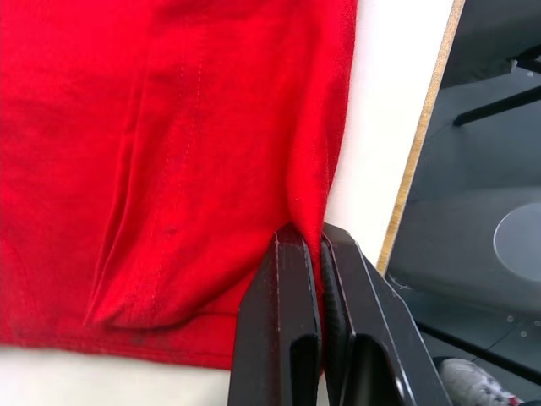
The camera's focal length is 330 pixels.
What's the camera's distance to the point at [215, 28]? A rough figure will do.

Its depth is about 10 cm.

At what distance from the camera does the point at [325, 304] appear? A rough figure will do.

Estimated at 7 cm.

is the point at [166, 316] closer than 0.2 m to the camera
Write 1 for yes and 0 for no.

1

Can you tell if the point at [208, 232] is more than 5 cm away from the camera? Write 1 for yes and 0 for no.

1

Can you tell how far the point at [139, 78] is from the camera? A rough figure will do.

The point at [139, 78] sits about 10 cm away.

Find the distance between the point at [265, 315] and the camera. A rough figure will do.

6 cm, roughly.

